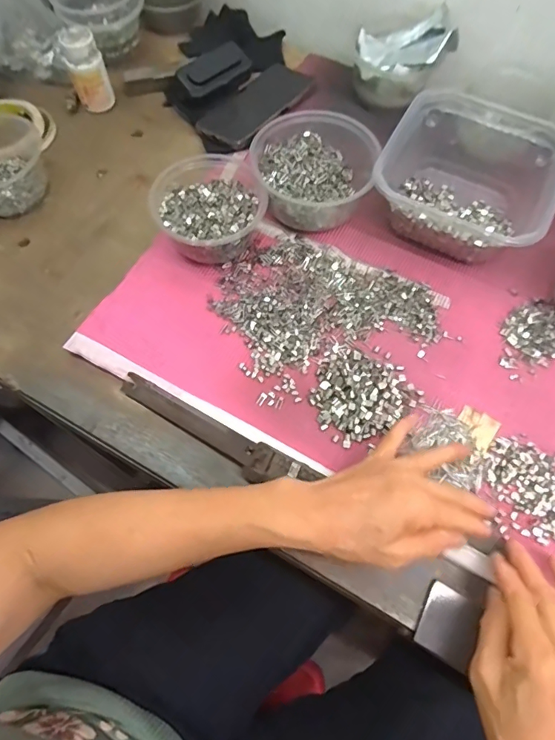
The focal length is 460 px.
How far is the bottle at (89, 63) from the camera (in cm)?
58.3
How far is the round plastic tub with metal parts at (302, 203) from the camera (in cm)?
50.9
